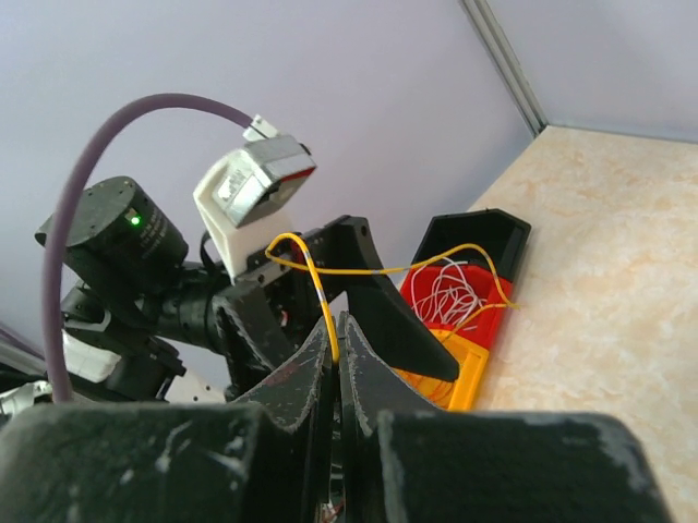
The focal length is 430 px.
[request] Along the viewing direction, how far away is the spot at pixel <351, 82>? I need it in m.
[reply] ~0.776 m.
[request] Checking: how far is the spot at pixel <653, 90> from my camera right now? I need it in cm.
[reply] ~66.0 cm.
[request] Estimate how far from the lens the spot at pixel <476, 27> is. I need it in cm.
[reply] ~81.7 cm.
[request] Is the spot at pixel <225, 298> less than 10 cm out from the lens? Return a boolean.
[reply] False
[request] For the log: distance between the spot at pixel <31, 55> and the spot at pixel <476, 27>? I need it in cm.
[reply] ~74.6 cm.
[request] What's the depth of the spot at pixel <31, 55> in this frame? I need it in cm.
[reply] ~59.6 cm.
